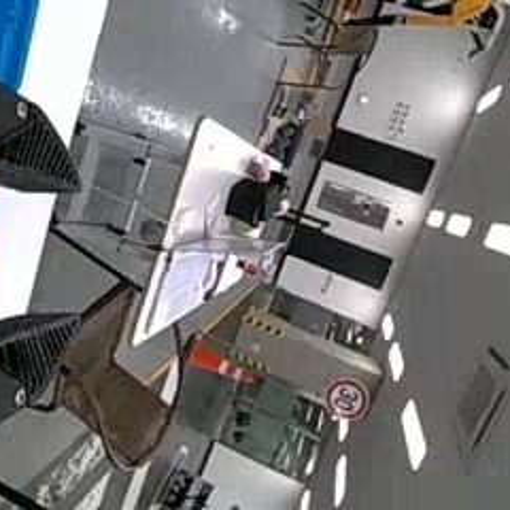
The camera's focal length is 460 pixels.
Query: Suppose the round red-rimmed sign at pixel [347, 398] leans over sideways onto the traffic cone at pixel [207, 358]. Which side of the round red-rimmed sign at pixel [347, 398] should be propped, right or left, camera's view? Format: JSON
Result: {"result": "left"}
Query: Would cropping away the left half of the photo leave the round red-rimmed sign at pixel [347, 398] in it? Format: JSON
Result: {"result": "yes"}
